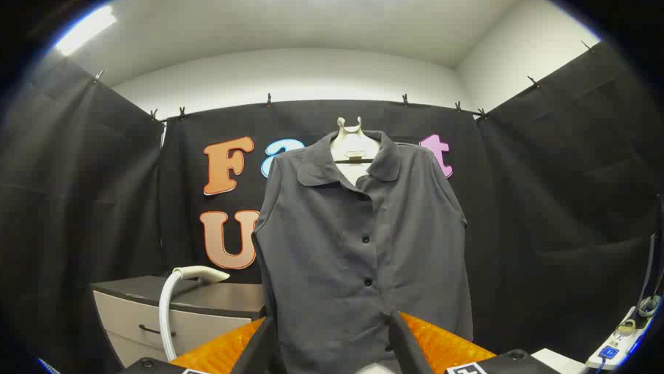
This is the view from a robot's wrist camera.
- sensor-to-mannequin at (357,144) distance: 57.8 cm
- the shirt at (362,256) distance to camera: 44.4 cm
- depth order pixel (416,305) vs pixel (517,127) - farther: pixel (517,127)
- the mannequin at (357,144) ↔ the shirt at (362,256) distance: 30.4 cm
